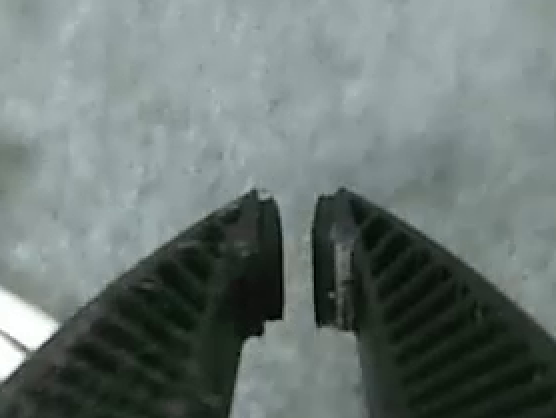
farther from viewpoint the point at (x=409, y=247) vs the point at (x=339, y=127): The point at (x=339, y=127)
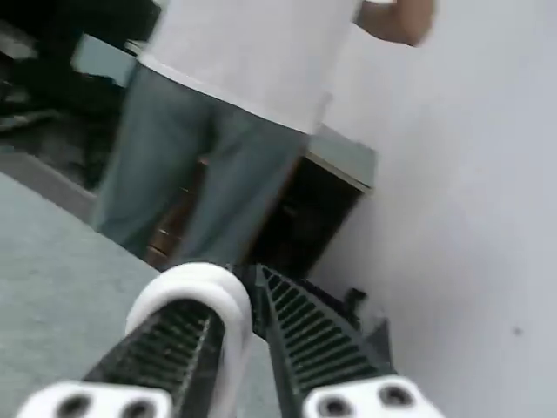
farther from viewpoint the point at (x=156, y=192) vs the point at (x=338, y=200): The point at (x=338, y=200)
